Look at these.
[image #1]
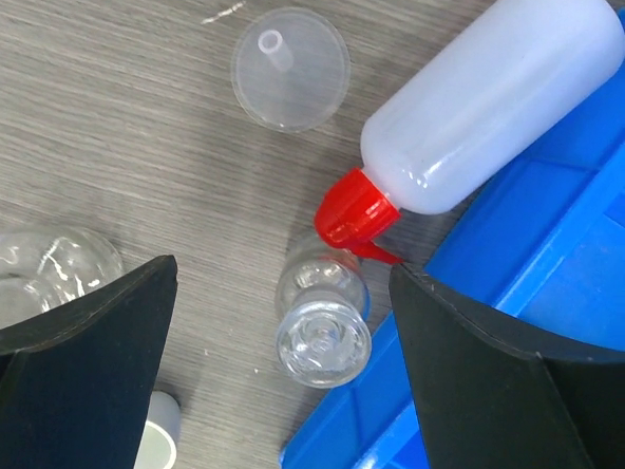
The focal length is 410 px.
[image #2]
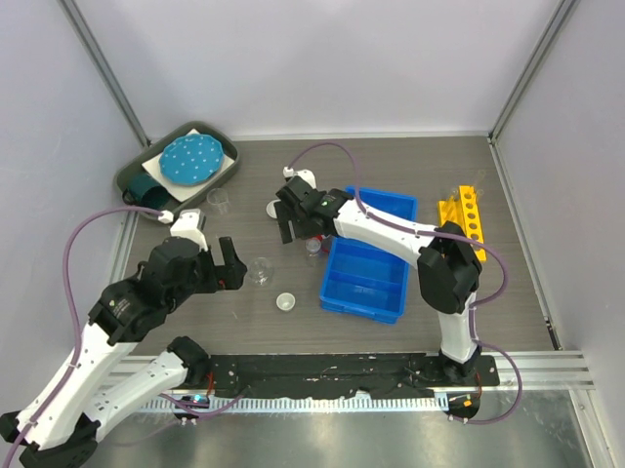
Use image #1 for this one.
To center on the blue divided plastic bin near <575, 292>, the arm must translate right.
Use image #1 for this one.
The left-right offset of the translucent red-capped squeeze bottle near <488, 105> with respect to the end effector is 86 mm to the right.
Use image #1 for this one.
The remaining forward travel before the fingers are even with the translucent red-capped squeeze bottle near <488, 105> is 65 mm.
